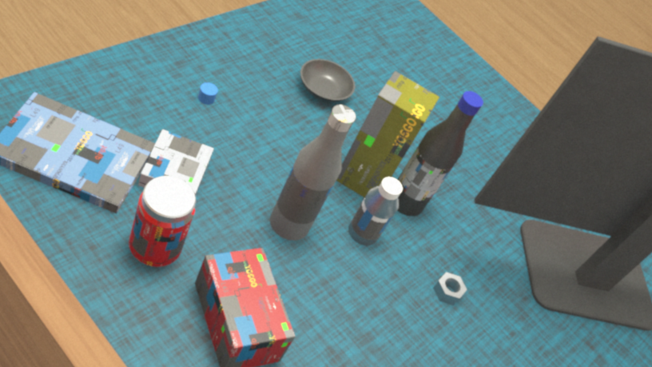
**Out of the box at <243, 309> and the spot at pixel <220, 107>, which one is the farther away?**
The spot at pixel <220, 107>

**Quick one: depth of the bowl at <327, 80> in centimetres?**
134.1 centimetres

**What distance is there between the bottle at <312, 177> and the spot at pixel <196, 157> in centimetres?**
19.6 centimetres

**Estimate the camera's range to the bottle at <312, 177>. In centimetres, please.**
100.2 centimetres

